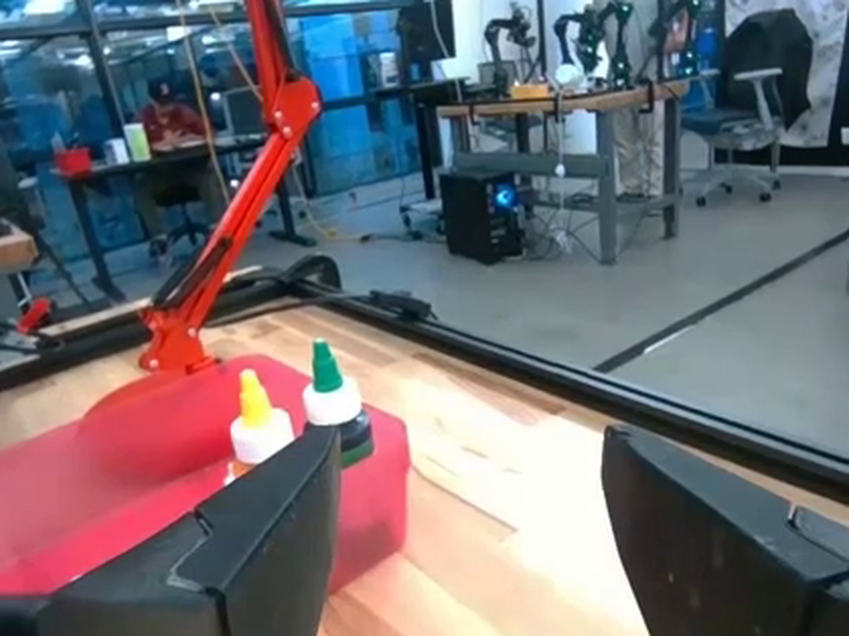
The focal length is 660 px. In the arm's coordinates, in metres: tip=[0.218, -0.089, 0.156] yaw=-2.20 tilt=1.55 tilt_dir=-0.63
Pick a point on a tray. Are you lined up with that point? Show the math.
Tray: pixel (19, 503)
Spot straight below the gripper: below the picture
Offset right in the picture ≈ -0.271 m
Offset up in the picture ≈ 0.229 m
Picture right, in the arm's axes = (cos(yaw), sin(yaw)) = (cos(-2.20), sin(-2.20)) = (-0.589, -0.808)
Picture up, in the arm's axes = (-sin(yaw), cos(yaw)) = (0.808, -0.589)
Move = offset right × picture right + offset up × picture up = -0.271 × (-0.589, -0.808) + 0.229 × (0.808, -0.589) = (0.345, 0.084) m
Target = tip + move = (0.218, -0.089) + (0.345, 0.084) = (0.563, -0.005) m
Length of the move = √(0.345² + 0.084²) = 0.355 m
Lined up (within 0.02 m)? 0.355 ≥ 0.02, so no
